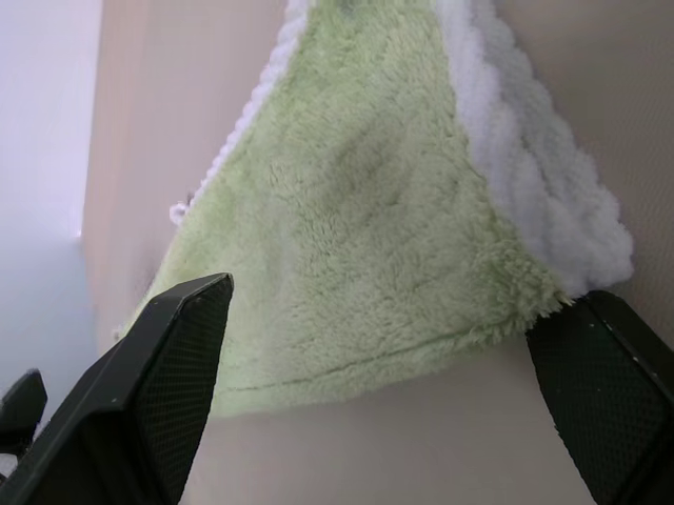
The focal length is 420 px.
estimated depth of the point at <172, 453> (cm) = 6.5
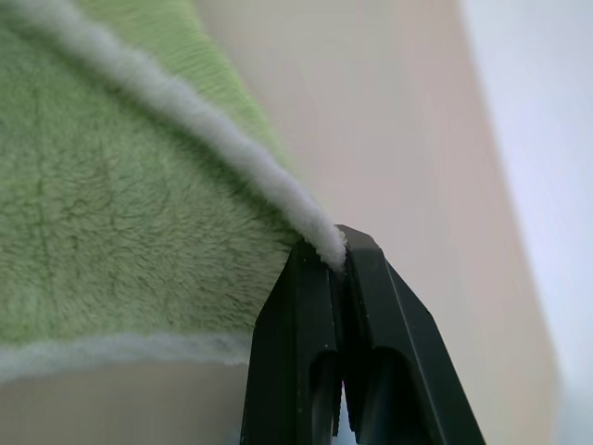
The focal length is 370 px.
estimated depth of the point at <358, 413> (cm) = 6.6
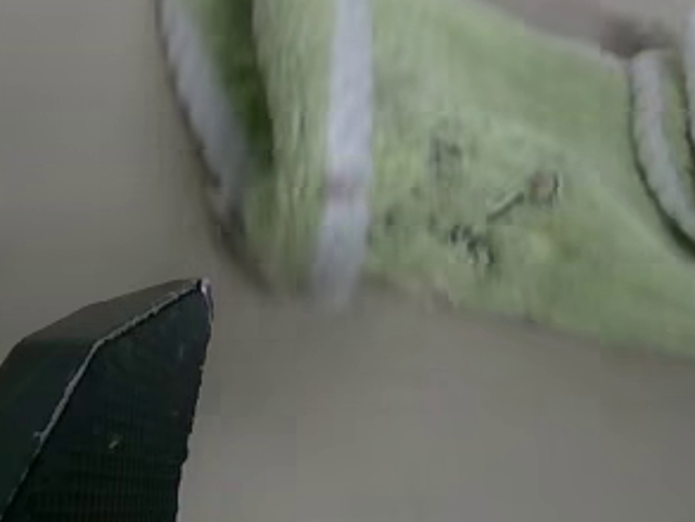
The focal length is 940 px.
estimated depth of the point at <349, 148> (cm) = 18.0
